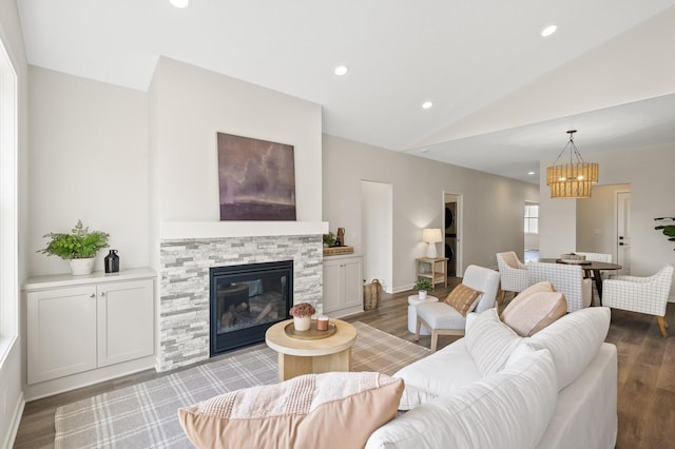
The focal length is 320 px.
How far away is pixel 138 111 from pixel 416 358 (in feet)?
12.7

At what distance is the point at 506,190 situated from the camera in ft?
29.8

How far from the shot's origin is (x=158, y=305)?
9.78ft

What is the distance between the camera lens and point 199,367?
305 cm

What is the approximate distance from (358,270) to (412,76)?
2.71 m

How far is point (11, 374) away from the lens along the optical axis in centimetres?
209

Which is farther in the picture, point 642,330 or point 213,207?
point 642,330

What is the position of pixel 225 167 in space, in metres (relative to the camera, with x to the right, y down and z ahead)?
(-1.16, -0.59, 3.30)

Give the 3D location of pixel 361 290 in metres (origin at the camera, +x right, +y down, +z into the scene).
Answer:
(0.36, 1.00, 4.85)

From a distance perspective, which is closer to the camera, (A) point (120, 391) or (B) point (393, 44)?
(A) point (120, 391)

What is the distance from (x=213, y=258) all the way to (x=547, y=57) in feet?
14.9

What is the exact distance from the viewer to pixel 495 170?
795cm

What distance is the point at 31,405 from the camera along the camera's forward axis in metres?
2.46

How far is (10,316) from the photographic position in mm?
2156

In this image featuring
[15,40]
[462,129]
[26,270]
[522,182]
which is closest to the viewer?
[15,40]

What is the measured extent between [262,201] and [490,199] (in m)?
6.92

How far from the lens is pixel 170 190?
3012 mm

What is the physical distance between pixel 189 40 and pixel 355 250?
365cm

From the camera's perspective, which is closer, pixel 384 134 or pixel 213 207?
pixel 213 207

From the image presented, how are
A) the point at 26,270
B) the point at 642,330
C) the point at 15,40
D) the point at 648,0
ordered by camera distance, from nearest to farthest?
the point at 15,40
the point at 26,270
the point at 648,0
the point at 642,330

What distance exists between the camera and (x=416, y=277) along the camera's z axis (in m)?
6.53

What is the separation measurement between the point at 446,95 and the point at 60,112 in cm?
439

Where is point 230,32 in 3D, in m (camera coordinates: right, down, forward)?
(-0.94, -1.69, 2.82)
